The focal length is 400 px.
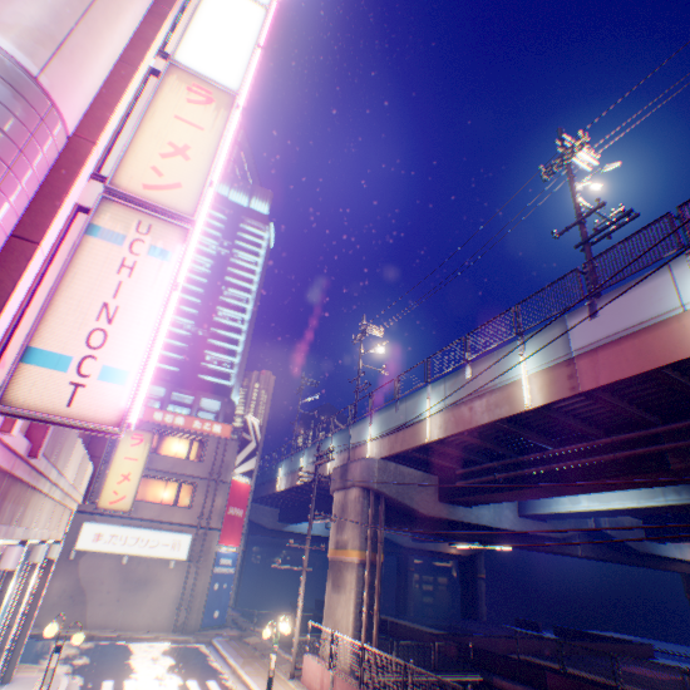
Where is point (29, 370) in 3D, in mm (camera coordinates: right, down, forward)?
(-3763, 318, 4708)

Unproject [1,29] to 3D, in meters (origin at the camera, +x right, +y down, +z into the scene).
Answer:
(-3.75, -3.43, 4.48)

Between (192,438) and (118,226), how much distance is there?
2459 cm

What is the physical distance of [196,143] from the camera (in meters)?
7.28

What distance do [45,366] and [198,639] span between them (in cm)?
2375

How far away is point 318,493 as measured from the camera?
3154 cm

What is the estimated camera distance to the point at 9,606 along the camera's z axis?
10941 mm

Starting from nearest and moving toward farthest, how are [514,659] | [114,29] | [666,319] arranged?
[114,29], [666,319], [514,659]

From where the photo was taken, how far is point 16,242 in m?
4.46

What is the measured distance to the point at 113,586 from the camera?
2213cm

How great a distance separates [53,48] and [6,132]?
143 centimetres

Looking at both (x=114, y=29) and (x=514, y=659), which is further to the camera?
(x=514, y=659)

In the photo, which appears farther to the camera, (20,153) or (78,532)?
(78,532)

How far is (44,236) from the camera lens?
15.2ft

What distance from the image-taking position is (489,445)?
15.9 meters

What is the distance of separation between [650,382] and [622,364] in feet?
4.15

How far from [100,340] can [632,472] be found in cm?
1473

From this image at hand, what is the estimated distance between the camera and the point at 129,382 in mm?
5158

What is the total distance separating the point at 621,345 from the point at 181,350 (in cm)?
5642

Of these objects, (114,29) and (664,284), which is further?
(664,284)

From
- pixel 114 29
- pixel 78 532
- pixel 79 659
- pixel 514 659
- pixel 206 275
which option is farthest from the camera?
pixel 206 275

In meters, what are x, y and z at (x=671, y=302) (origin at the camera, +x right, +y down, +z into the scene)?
(7.75, -0.97, 9.73)

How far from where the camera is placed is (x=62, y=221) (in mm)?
4951
